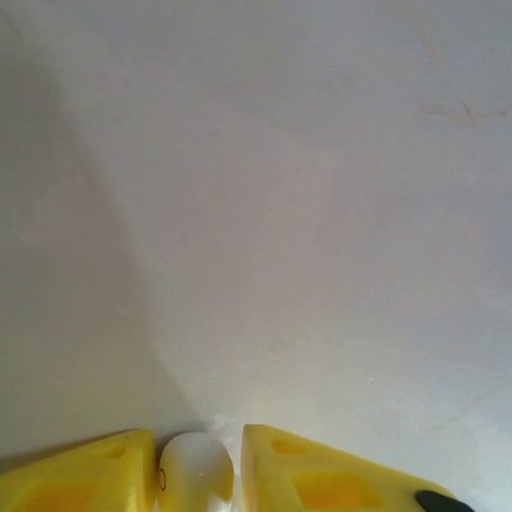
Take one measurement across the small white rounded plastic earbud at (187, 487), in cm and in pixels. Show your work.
True size ~ 1.4 cm
Edge pixels: (160, 487), (233, 487)
Size in pixels = 233 - 160 = 73 px
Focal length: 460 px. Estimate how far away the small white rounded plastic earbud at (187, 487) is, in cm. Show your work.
Distance = focal length * true size / size in pixels = 460 * 1.4 / 73 = 8.8 cm
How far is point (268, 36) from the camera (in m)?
0.08
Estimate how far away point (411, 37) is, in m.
0.09
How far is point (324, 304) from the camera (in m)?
0.10
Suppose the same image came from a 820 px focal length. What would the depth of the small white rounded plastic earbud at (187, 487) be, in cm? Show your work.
Distance = focal length * true size / size in pixels = 820 * 1.4 / 73 = 15.7 cm
